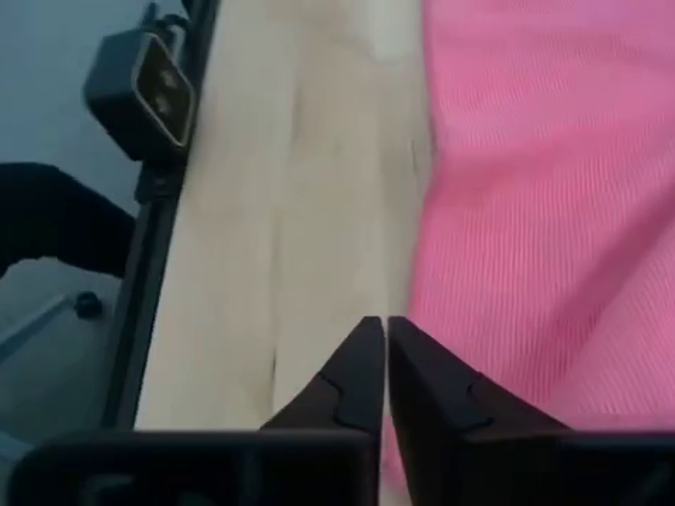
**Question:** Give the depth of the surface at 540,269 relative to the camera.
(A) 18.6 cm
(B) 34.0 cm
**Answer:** (A) 18.6 cm

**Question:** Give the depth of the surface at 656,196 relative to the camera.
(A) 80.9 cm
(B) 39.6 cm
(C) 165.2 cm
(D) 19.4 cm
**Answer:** (D) 19.4 cm

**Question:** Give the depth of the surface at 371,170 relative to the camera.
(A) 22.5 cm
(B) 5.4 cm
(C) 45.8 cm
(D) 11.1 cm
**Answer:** (A) 22.5 cm

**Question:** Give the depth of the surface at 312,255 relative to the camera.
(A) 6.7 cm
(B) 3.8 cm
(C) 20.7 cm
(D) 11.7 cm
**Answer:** (C) 20.7 cm

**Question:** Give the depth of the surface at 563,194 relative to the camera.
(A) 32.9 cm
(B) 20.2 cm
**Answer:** (B) 20.2 cm

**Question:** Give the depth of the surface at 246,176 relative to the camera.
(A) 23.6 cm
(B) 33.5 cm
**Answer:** (A) 23.6 cm

